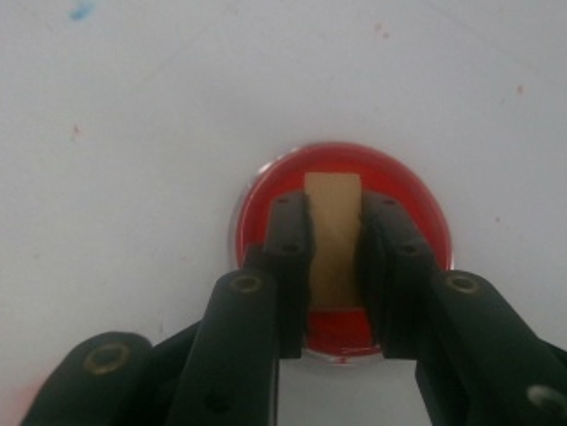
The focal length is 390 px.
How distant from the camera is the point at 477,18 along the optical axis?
7.73 inches

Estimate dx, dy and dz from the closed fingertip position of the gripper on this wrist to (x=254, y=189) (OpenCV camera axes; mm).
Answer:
(-24, -15, 24)

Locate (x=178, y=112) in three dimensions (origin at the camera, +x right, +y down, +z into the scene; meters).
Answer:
(-0.043, -0.042, 0.162)

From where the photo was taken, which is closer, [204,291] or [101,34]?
[204,291]

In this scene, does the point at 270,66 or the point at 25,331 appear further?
the point at 270,66

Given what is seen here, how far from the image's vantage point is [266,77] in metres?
0.171

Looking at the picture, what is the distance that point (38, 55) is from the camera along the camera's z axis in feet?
0.539

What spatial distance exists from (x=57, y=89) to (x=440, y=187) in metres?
0.163

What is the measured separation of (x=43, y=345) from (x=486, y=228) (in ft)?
0.556

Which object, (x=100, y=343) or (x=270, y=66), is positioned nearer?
(x=100, y=343)

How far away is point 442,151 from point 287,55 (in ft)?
0.269

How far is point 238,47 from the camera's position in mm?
176

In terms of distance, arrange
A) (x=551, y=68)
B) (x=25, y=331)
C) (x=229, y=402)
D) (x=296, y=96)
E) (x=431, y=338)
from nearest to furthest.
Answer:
(x=229, y=402)
(x=431, y=338)
(x=25, y=331)
(x=296, y=96)
(x=551, y=68)

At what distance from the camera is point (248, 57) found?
17.4 centimetres

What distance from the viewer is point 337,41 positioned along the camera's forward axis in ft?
0.597

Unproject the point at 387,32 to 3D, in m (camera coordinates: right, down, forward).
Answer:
(0.051, -0.089, 0.187)

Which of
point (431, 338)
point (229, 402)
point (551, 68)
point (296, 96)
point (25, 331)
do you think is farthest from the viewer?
point (551, 68)

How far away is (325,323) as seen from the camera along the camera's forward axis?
0.117 meters

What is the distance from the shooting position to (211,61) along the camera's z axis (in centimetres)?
17.1

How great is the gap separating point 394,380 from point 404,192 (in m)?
0.067

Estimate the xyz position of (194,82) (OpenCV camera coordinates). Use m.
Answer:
(-0.038, -0.056, 0.167)

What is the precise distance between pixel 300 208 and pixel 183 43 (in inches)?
4.68

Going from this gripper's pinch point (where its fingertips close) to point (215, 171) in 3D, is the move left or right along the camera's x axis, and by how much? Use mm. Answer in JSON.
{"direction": "left", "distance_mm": 41}

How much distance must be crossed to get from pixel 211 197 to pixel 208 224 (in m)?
0.011

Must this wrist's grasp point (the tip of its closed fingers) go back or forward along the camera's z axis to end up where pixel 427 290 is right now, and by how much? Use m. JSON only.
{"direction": "back", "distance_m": 0.040}

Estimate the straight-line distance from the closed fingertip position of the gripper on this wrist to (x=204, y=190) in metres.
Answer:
0.061

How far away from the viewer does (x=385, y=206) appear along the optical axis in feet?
0.306
